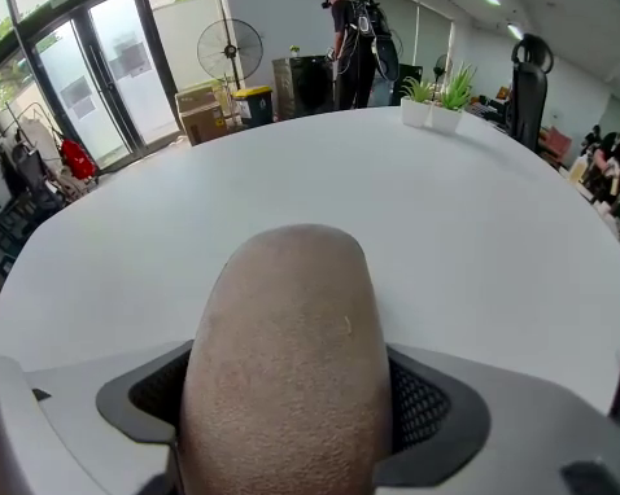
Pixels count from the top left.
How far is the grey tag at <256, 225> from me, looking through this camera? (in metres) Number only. No grey tag in view.
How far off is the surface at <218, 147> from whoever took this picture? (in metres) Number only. 0.267
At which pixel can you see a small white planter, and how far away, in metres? <439, 109>, 0.256 m
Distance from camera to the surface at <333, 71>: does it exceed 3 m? No.
